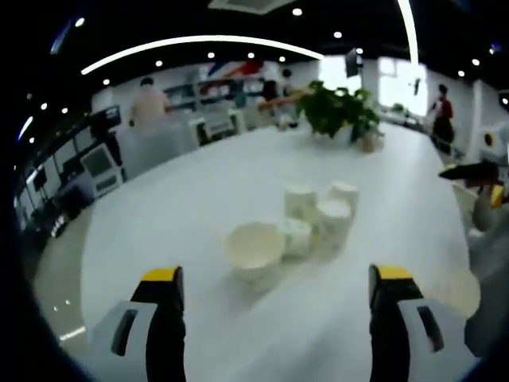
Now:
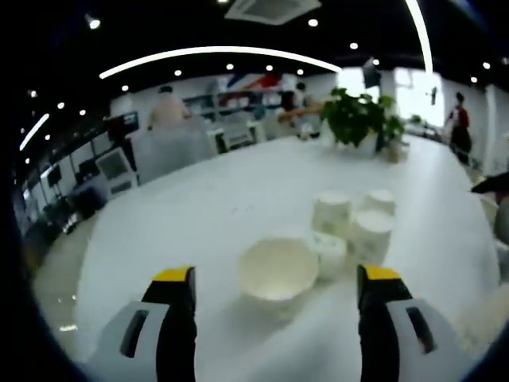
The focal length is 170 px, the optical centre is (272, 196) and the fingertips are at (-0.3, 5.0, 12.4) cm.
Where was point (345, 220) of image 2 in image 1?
[312, 207]
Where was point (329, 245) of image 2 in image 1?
[297, 228]
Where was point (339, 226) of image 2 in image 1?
[307, 212]
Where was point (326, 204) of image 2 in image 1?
[295, 194]
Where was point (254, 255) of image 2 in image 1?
[237, 237]
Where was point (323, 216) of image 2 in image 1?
[294, 204]
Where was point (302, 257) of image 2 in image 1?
[274, 237]
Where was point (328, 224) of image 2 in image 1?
[298, 210]
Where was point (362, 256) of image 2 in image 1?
[324, 237]
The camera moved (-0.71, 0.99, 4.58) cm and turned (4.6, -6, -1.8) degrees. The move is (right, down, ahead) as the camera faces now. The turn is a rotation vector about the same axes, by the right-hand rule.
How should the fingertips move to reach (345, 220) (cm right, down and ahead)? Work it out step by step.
Same point in image 1: (312, 207)
Lens distortion: too large to triangulate
Depth by eye ≈ 22.5 cm
Right of the camera ≈ 10.4 cm
Down from the camera ≈ 3.4 cm
Offset = (right, down, depth) − fingertips = (10.4, 3.4, 22.5) − (-0.3, 5.0, 12.4) = (10.7, -1.6, 10.1) cm
Is that point where the fingertips would close? no
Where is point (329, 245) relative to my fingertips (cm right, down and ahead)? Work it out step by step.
Same point in image 1: (297, 228)
Lens distortion: too large to triangulate
Depth by eye ≈ 18.5 cm
Right of the camera ≈ 6.7 cm
Down from the camera ≈ 5.8 cm
Offset = (right, down, depth) − fingertips = (6.7, 5.8, 18.5) − (-0.3, 5.0, 12.4) = (7.0, 0.8, 6.1) cm
Is that point where the fingertips would close? no
